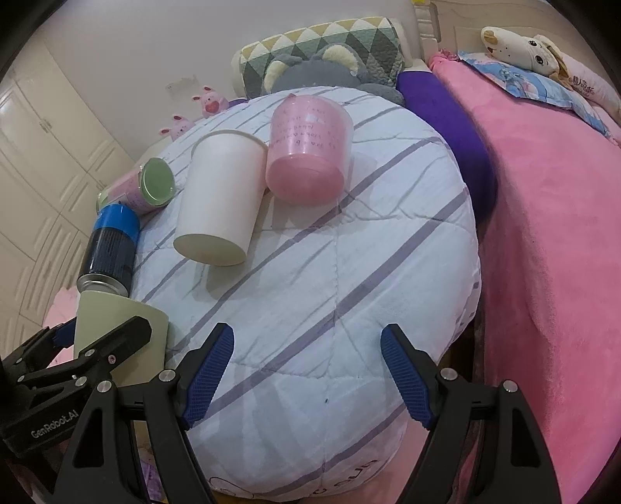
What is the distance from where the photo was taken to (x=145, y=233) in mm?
249

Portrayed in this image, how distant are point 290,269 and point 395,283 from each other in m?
0.065

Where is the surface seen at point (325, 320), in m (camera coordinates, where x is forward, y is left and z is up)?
(0.128, -0.010, -0.030)

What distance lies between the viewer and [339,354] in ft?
0.384

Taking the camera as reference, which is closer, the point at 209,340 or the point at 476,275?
the point at 209,340

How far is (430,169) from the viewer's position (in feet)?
0.516

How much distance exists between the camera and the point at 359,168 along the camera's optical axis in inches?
6.92

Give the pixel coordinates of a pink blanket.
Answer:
(543,271)

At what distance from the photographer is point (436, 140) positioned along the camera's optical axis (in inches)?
7.03

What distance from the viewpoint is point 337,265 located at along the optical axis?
14.2 centimetres

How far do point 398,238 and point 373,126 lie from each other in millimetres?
138

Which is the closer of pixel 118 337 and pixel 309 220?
pixel 118 337

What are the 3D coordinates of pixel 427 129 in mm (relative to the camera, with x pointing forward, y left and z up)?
(189, -122, 137)

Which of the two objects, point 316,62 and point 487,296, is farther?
point 316,62

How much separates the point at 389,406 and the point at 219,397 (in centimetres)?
9.6

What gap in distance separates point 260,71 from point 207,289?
98.3 cm

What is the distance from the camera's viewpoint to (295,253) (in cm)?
15.5

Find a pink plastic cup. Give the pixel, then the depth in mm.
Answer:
(307,155), 132 mm

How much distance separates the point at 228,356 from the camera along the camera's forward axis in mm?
105
